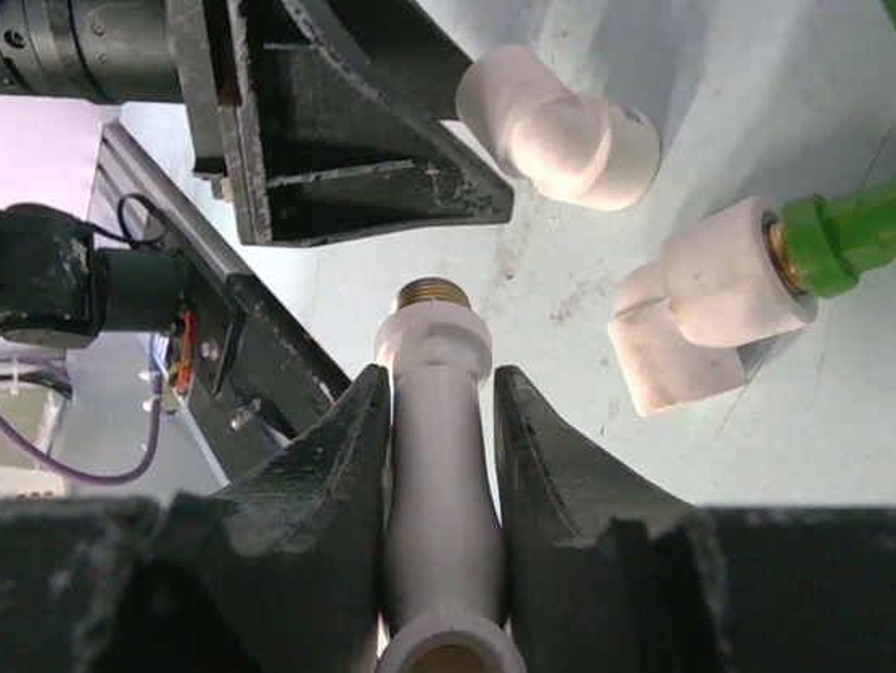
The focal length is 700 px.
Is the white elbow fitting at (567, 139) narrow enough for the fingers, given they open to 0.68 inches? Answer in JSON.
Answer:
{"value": false}
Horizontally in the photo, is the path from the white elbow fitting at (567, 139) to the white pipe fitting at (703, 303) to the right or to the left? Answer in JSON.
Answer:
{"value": "right"}
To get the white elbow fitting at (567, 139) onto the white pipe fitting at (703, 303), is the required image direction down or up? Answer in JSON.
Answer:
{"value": "down"}
